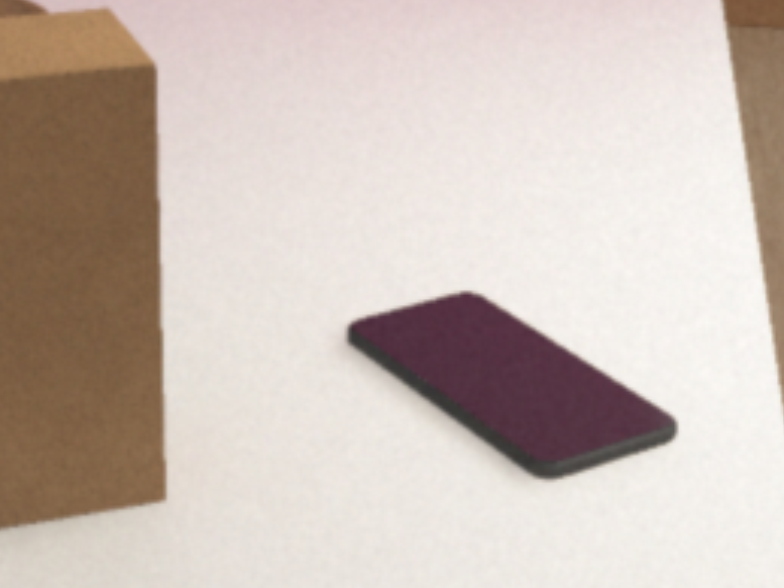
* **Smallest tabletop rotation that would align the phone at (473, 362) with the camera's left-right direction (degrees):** 57 degrees
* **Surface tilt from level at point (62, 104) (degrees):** 90 degrees
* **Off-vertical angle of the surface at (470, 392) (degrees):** 89 degrees
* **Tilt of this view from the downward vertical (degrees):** 65 degrees
